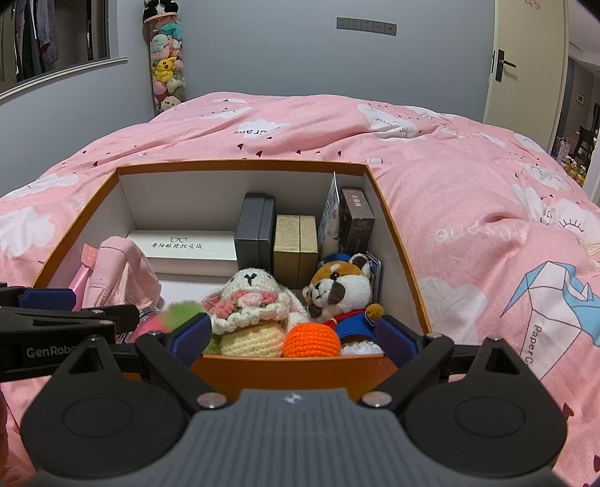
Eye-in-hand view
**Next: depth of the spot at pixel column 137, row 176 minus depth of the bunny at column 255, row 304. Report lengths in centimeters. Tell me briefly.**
By about 9.2 centimeters.

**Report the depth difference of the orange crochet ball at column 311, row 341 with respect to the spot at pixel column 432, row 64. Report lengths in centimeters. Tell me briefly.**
Close to -133.1 centimeters.

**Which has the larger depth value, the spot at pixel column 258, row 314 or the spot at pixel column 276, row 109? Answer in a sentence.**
I'd go with the spot at pixel column 276, row 109.

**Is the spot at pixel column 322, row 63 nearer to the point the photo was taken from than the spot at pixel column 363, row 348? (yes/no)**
No.

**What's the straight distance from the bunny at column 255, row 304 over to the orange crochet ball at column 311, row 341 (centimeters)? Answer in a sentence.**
My estimate is 4.8 centimeters.

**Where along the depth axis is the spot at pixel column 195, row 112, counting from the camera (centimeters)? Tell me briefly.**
Approximately 90.4 centimeters.

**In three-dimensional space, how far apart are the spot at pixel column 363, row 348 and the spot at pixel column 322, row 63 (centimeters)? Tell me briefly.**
Roughly 206.2 centimeters.

